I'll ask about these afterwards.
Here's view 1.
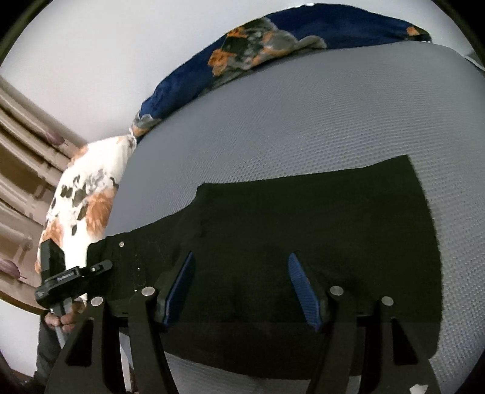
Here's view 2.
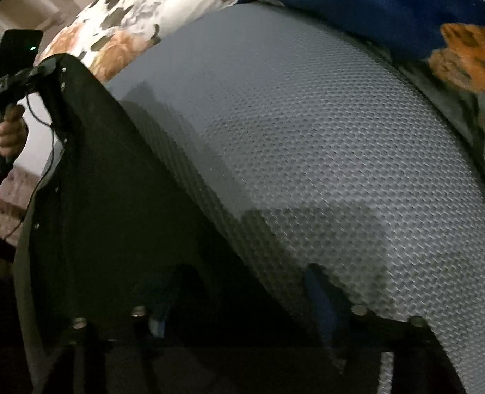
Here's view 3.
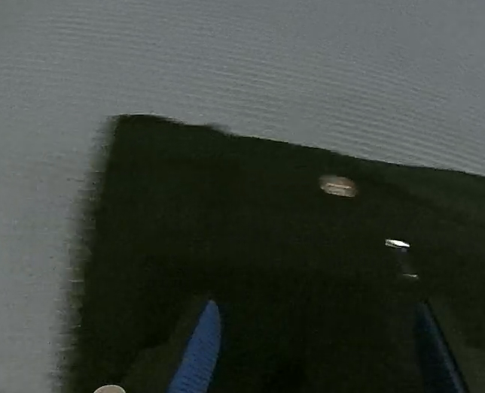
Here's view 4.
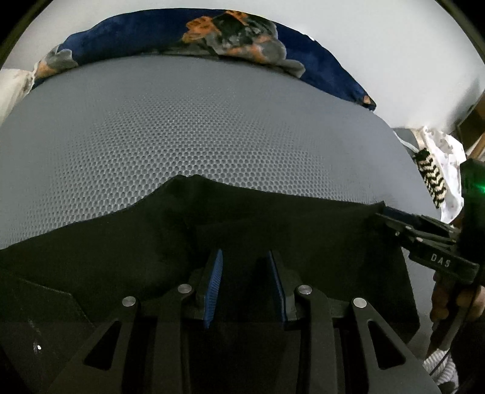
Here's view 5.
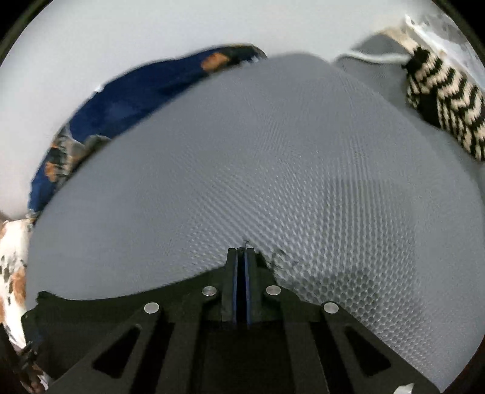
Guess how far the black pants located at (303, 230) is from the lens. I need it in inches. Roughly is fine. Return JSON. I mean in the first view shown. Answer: {"value_in": 7}
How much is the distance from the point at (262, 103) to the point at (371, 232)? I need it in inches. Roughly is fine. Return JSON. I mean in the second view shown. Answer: {"value_in": 5}
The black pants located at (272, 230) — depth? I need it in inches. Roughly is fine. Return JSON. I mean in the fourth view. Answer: {"value_in": 6}
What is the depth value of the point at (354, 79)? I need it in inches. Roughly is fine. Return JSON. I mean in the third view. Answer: {"value_in": 12}
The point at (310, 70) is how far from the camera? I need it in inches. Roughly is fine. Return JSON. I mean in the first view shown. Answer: {"value_in": 11}
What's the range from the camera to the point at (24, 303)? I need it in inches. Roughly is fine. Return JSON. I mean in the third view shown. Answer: {"value_in": 8}
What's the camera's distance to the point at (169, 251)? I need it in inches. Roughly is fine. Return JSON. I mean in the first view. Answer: {"value_in": 10}
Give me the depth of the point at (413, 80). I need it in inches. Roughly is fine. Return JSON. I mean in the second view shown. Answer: {"value_in": 5}
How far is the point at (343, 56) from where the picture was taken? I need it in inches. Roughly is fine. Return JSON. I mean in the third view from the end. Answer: {"value_in": 12}
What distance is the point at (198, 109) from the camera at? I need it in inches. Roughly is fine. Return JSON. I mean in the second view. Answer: {"value_in": 7}
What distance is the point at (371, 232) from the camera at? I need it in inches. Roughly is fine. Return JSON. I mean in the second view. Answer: {"value_in": 4}
